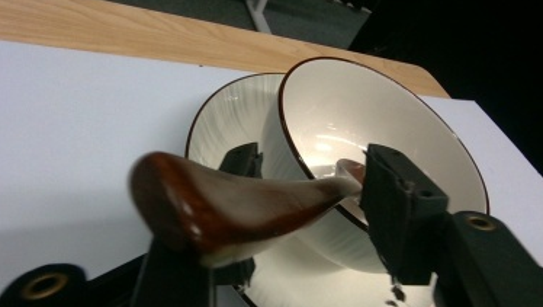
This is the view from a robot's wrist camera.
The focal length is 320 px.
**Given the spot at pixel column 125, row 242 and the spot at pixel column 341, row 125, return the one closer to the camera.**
It looks like the spot at pixel column 125, row 242 is nearer.

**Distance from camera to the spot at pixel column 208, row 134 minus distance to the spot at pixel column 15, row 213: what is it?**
It's 3.7 cm farther away.

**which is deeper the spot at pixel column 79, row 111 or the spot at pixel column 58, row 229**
The spot at pixel column 79, row 111 is farther.

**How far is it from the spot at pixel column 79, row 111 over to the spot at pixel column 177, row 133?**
That's roughly 5.2 cm.

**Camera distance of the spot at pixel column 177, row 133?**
The camera is 19.2 cm from the spot at pixel column 177, row 133.

